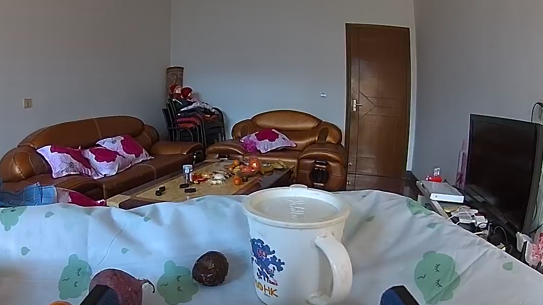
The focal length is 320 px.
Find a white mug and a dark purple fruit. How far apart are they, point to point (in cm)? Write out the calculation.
White mug: pixel (300, 263), depth ≈ 26.1 cm
Dark purple fruit: pixel (209, 270), depth ≈ 31.9 cm
Gap across the image ≈ 8.7 cm
Depth gap = 31.9 - 26.1 = 5.8 cm
Distance = √(gap across the image² + depth gap²) = √(8.7² + 5.8²) = 10.5 cm
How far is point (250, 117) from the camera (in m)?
4.35
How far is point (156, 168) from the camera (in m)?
2.81
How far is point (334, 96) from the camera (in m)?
3.98
